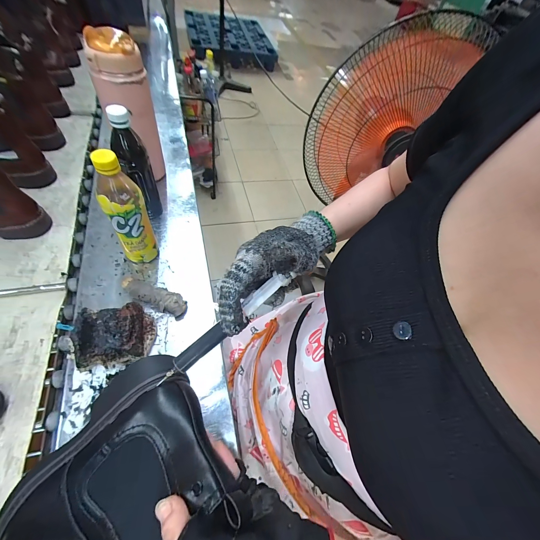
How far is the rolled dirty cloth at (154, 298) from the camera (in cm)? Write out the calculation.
Endpoints: (122, 282), (187, 310)
Actual size ≈ 12.6 cm
Apparent size = √((187 - 122)² + (310 - 282)²) = 71 px
Focal length ≈ 240 px
Depth = focal length × actual size / apparent size = 240 × 12.6 / 71 = 42.6 cm
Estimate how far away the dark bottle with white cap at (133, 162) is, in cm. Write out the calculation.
Endpoints: (108, 105), (158, 217)
Actual size ≈ 24.1 cm
Apparent size = √((158 - 108)² + (217 - 105)²) = 123 px
Depth = focal length × actual size / apparent size = 240 × 24.1 / 123 = 47.0 cm
